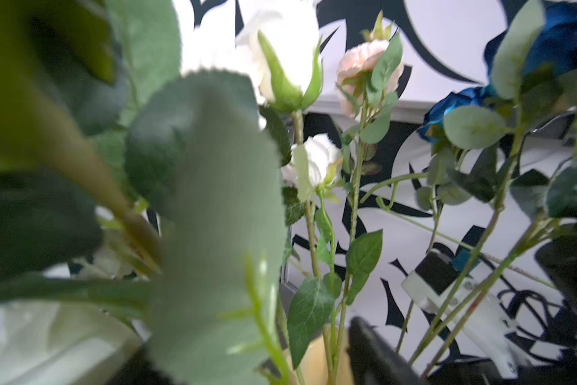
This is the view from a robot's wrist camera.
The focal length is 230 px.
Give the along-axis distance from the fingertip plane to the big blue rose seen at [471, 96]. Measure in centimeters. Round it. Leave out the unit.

14

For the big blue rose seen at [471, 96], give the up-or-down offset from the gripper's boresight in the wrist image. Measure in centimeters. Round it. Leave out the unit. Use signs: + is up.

7

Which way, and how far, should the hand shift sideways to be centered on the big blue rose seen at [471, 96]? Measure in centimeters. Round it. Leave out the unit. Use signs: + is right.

17

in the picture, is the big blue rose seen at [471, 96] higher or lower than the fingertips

higher

